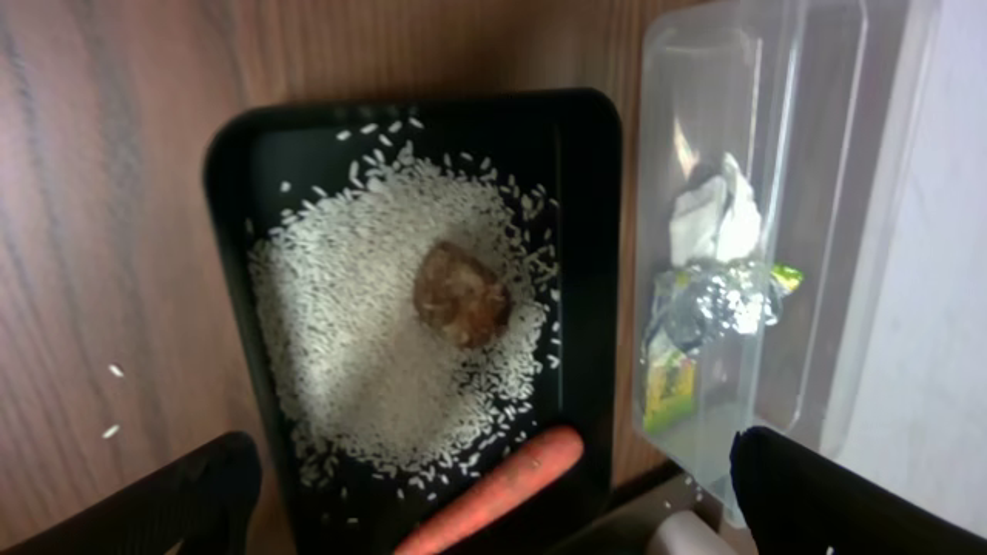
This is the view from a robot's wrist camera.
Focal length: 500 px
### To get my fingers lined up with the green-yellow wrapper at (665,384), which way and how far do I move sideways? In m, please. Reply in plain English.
The lateral offset of the green-yellow wrapper at (665,384) from the gripper fingertips is 0.123 meters right.

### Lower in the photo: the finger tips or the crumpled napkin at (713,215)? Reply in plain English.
In the photo, the finger tips appear lower than the crumpled napkin at (713,215).

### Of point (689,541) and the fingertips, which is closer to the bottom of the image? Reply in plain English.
Point (689,541) is nearer the bottom of the image than the fingertips.

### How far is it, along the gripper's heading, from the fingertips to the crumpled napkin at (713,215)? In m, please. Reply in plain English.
The forward offset of the crumpled napkin at (713,215) from the gripper's fingertips along the approach axis is 0.253 meters.

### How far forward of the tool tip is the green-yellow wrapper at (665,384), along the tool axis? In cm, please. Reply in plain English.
Looking down the gripper's axis, the fingertips are behind the green-yellow wrapper at (665,384) by 22.5 centimeters.

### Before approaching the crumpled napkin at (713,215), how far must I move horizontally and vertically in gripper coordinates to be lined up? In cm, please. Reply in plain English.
In the gripper's frame, pointing the fingers straight at the crumpled napkin at (713,215) calls for a shift of 14.6 centimeters right and 3.8 centimeters down.

